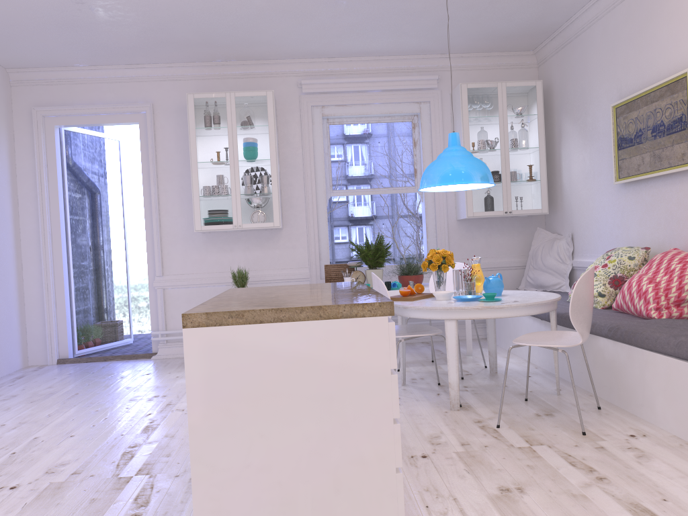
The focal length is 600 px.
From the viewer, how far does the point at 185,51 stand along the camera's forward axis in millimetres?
5593

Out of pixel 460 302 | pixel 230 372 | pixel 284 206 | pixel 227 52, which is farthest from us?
pixel 284 206

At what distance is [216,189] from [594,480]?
4.20 m

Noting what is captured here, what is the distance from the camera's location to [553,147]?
19.5 feet

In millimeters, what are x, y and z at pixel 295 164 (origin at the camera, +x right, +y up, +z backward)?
(-497, 949, -6078)

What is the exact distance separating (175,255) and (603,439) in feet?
14.4

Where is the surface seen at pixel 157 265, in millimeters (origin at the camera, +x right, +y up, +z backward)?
(-1873, -78, -5986)

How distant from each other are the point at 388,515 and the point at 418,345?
4.13 metres

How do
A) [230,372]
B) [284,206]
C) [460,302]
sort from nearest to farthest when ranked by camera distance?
1. [230,372]
2. [460,302]
3. [284,206]

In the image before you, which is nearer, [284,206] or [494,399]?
[494,399]

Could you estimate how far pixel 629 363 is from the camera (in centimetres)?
334

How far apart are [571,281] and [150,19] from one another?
4.41 m

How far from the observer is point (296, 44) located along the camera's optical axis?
555 cm

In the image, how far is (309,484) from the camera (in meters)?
1.85

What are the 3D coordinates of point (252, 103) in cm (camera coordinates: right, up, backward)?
(-86, 146, -565)

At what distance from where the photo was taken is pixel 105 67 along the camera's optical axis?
5881 mm

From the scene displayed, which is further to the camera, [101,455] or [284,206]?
[284,206]

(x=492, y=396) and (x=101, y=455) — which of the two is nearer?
(x=101, y=455)

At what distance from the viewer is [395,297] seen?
13.4 ft

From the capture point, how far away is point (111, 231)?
6768 millimetres

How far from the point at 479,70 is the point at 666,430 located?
167 inches

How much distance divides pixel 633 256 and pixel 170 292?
4.22 m

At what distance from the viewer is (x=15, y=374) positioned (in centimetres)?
552
